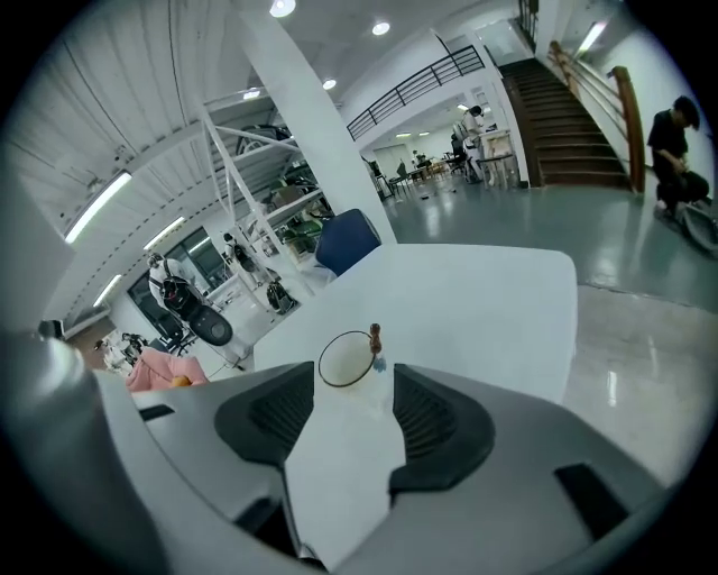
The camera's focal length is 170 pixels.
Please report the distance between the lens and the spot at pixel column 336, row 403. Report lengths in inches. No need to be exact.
Looks like 10 inches.
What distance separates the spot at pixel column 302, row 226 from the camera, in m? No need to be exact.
About 1.28 meters from the camera.
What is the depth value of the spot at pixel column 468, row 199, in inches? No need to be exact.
81 inches from the camera.
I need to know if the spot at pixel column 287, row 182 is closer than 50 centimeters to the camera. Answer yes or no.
No
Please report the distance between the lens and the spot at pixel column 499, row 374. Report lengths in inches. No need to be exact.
Looks like 7 inches.
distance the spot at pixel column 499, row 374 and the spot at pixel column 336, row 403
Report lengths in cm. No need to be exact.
Somewhere around 25 centimeters.
